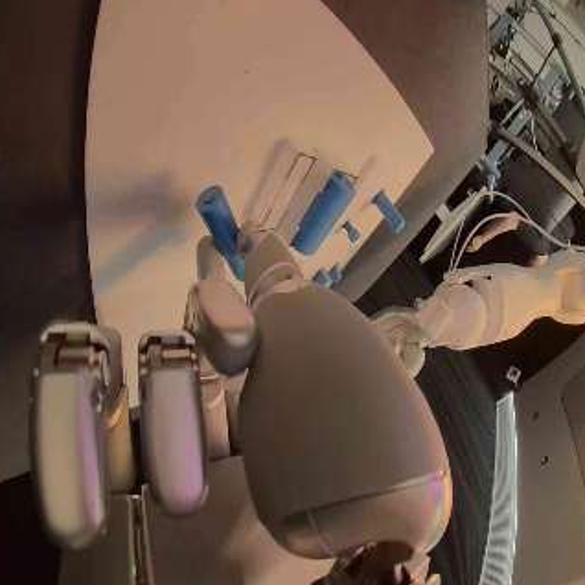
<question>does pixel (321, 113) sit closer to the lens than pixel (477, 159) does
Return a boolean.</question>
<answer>True</answer>
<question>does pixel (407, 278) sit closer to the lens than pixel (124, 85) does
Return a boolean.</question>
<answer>False</answer>
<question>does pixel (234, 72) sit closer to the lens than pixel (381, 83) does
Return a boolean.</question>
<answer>True</answer>
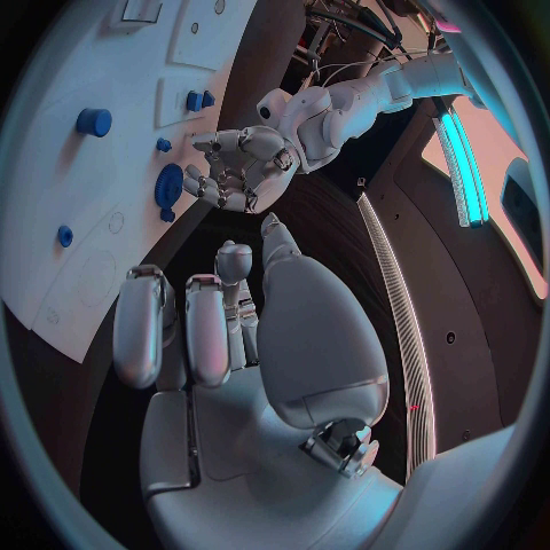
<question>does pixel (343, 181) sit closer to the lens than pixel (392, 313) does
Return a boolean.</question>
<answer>False</answer>
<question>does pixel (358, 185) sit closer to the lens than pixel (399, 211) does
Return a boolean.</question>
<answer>False</answer>
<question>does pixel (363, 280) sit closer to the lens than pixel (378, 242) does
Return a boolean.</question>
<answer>True</answer>
